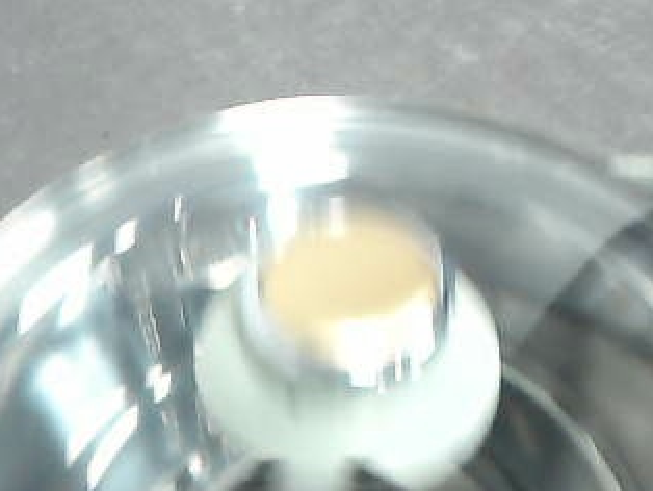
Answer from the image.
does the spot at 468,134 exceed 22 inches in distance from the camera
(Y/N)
N
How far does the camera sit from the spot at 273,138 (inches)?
11.9 inches
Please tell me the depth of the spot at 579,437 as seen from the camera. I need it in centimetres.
30.2 centimetres
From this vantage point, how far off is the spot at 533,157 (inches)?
11.7 inches
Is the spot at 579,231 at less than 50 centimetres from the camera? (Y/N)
Y
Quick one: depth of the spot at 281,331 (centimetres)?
18.9 centimetres
